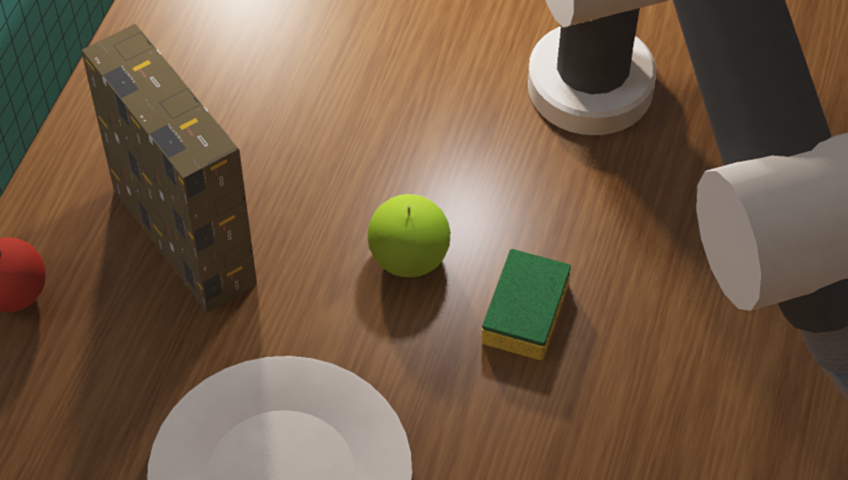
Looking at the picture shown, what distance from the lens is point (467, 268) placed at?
5.315 feet

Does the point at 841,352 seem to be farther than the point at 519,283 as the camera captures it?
No

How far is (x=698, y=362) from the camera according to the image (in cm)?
156.2

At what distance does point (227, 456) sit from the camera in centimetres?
150.0

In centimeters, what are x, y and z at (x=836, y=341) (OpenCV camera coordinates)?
(28.0, 6.9, 117.1)

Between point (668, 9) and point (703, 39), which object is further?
point (668, 9)

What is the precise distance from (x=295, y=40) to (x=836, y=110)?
555mm

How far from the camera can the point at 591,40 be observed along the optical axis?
5.368 ft

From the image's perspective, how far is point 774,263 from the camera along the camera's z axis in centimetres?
109.6

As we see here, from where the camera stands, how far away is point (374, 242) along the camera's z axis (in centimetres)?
157.6

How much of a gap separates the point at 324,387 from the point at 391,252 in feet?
0.452

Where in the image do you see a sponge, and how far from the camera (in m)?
(526, 304), 1.560 m

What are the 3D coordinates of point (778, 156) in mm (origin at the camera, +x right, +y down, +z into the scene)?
(232, -55, 1128)

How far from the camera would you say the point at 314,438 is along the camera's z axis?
1.511 metres

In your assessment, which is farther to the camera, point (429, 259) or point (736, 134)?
point (429, 259)

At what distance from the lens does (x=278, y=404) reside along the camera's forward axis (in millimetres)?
1528

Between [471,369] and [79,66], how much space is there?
532 mm

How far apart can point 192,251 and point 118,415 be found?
16.0cm
